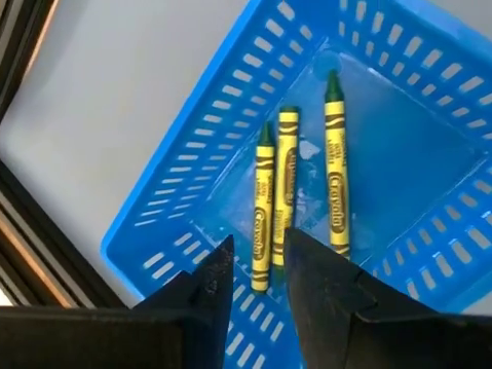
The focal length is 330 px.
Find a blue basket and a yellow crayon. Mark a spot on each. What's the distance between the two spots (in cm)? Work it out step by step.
Blue basket: pixel (446, 116), depth ~ 13.3 cm
Yellow crayon: pixel (289, 116), depth ~ 15.7 cm
Difference in the image plane ~ 5.9 cm
Depth difference = 15.7 - 13.3 = 2.4 cm
Total distance = sqrt(difference in the image plane**2 + depth difference**2) = sqrt(5.9**2 + 2.4**2) = 6.4 cm
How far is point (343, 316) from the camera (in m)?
0.061
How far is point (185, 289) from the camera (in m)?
0.065
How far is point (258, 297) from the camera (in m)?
0.180
